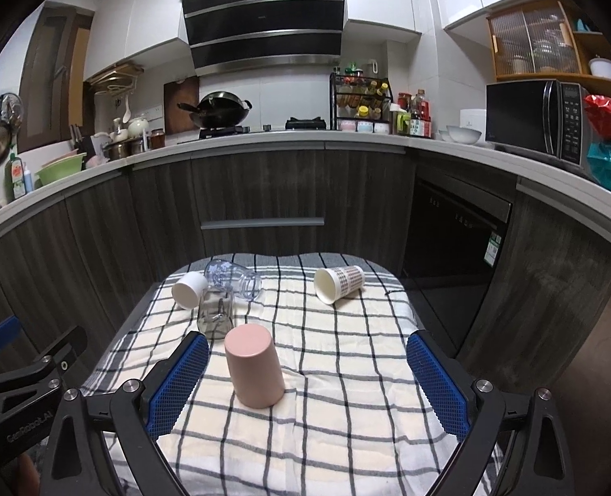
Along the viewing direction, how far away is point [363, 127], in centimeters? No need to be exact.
Point [363, 127] sits about 124 centimeters away.
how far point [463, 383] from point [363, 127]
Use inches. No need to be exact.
Estimated: 55 inches.
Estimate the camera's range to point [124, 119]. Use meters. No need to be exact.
Point [124, 119] sits about 1.24 meters away.
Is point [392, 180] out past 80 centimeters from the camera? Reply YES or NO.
YES
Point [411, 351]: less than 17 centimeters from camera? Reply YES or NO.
YES
